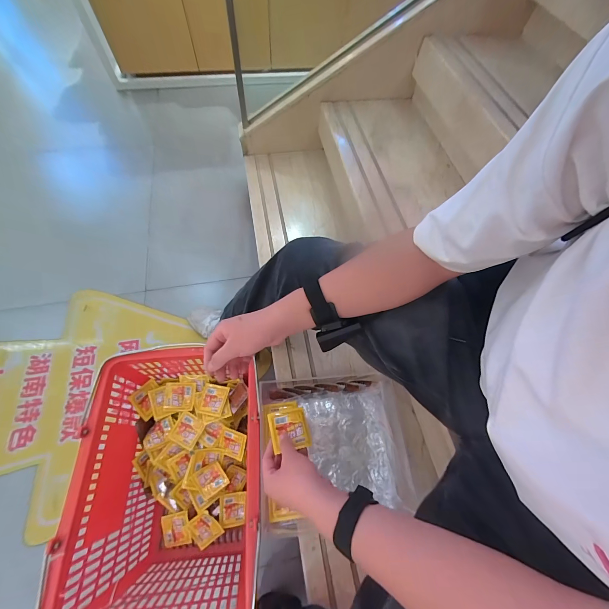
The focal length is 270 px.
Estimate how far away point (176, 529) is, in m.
0.646
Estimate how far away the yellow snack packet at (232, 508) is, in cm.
66.8
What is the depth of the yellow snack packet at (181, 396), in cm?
67.7
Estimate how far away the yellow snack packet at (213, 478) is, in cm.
65.4
